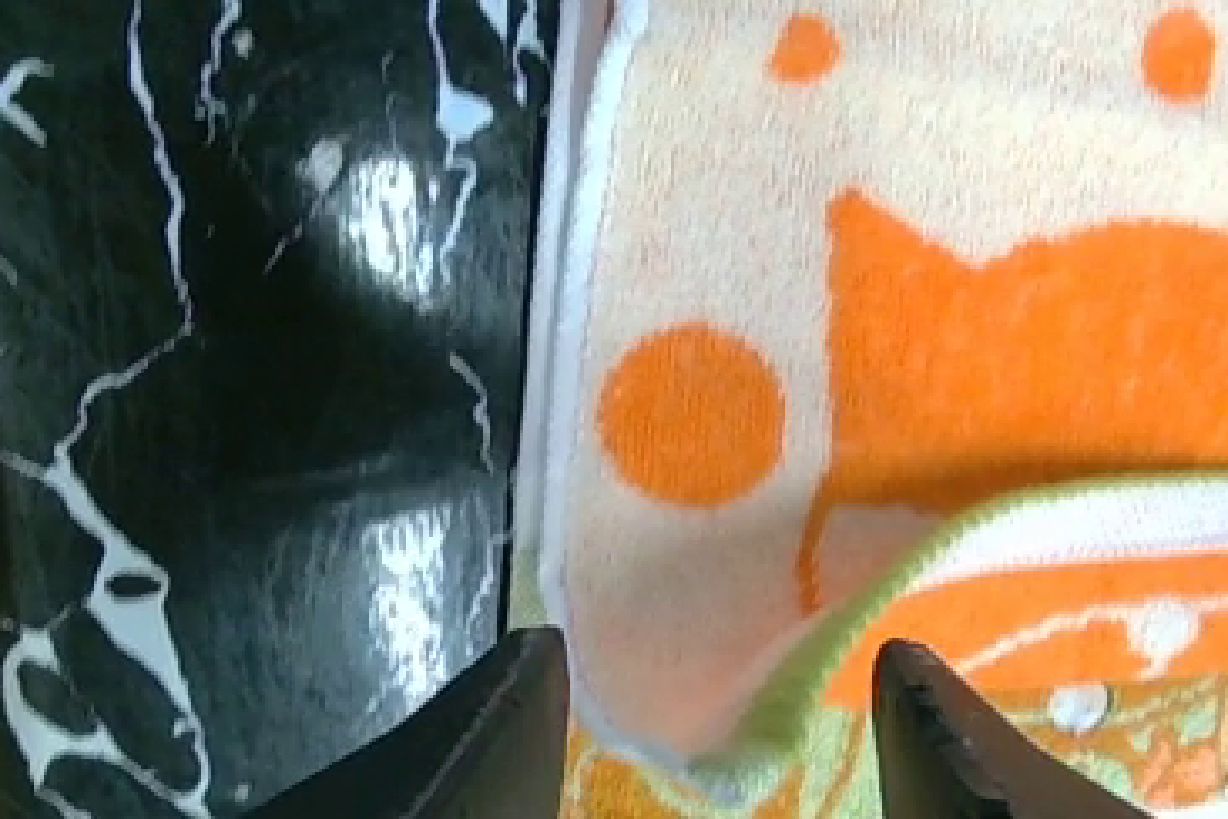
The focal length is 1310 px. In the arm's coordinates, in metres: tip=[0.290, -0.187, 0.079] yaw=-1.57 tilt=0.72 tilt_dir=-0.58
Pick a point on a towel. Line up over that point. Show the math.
Towel: at (1145, 135)
Going straight down, the gripper lands at: (548, 532)
Error right in the picture ≈ 0.109 m
Error up in the picture ≈ 0.060 m
Picture right, in the arm's axes = (cos(yaw), sin(yaw)) = (cos(-1.57), sin(-1.57)) = (0.001, -1.000)
Picture up, in the arm's axes = (-sin(yaw), cos(yaw)) = (1.000, 0.001)
Move = error right * picture right + error up * picture up = 0.109 * (0.001, -1.000) + 0.060 * (1.000, 0.001) = (0.060, -0.109) m
Target = tip + move = (0.290, -0.187) + (0.060, -0.109) = (0.350, -0.296) m
Distance to move = sqrt(0.060^2 + (-0.109)^2) = 0.124 m
Lined up to begin with (within 0.02 m)? 0.124 >= 0.02, so no
